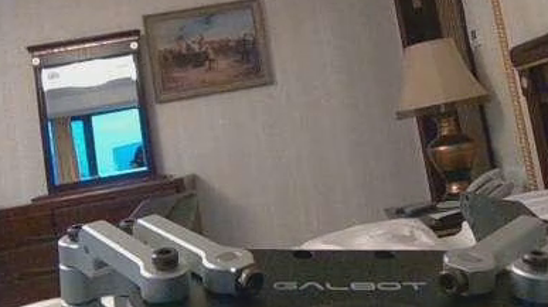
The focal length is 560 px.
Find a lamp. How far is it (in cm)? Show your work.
Location: (438, 81)
Edges: (407, 49), (473, 155)
Size in the image = √((473 - 407)² + (155 - 49)²) = 125 px
True size ≈ 56.2 cm
Distance = focal length × true size / size in the image = 560 × 56.2 / 125 = 251.8 cm
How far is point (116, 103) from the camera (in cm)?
362.0
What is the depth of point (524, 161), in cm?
224.4
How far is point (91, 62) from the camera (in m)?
3.63
